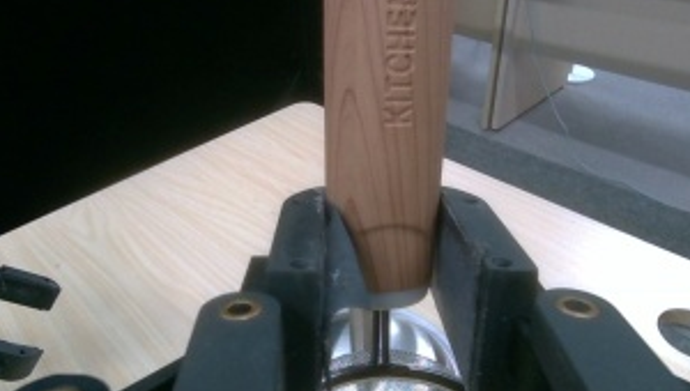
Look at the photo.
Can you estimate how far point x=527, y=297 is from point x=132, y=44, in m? Roughly 1.284 m.
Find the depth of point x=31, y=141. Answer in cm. Roughly 108.9 cm.
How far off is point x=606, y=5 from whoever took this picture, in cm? Roughly 150.7 cm.
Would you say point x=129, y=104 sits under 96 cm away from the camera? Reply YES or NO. NO.
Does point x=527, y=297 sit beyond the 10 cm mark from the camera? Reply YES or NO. NO.
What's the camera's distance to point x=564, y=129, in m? Roughly 1.990 m.
